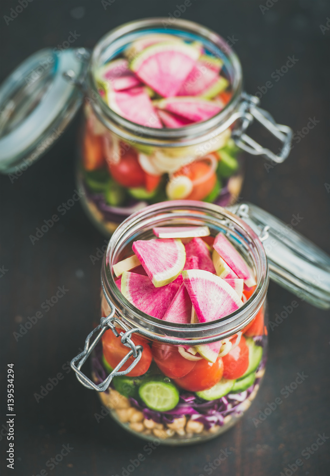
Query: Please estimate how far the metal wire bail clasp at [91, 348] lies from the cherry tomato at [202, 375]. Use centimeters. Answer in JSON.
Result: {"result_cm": 6.8}
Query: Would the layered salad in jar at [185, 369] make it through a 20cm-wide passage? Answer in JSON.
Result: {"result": true}
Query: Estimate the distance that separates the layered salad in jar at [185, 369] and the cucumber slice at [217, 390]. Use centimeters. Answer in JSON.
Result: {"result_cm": 2.7}
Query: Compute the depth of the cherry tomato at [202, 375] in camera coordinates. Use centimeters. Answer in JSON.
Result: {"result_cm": 48.8}
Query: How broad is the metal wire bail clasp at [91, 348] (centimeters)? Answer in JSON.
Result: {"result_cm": 3.3}
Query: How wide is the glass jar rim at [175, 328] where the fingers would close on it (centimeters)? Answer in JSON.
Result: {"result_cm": 9.9}
